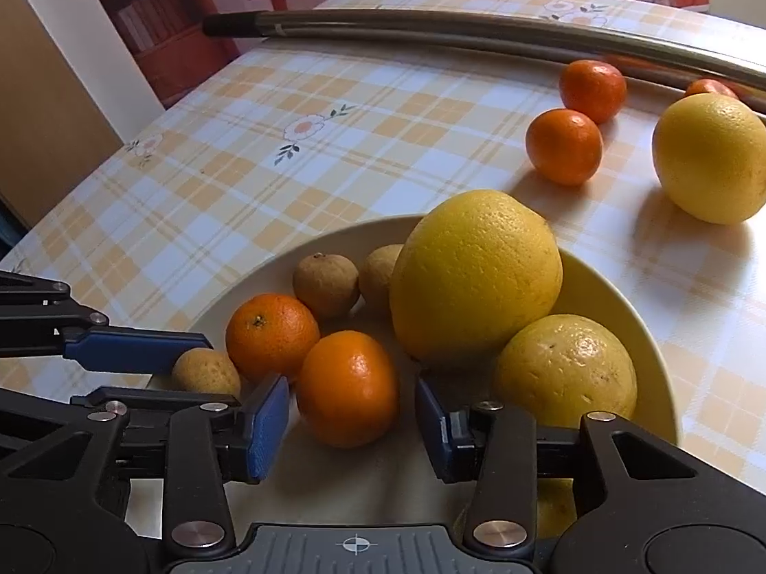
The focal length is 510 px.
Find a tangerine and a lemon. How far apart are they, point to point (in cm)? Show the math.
Tangerine: pixel (348, 395), depth ≈ 14.5 cm
Lemon: pixel (711, 147), depth ≈ 16.3 cm
Difference in the image plane ≈ 16.6 cm
Depth difference = 16.3 - 14.5 = 1.8 cm
Distance = √(difference in the image plane² + depth difference²) = √(16.6² + 1.8²) = 16.7 cm
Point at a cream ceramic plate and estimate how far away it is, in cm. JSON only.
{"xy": [383, 482], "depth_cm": 16.7}
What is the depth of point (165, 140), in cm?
42.3
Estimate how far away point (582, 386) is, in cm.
12.8
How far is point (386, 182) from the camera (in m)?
0.282
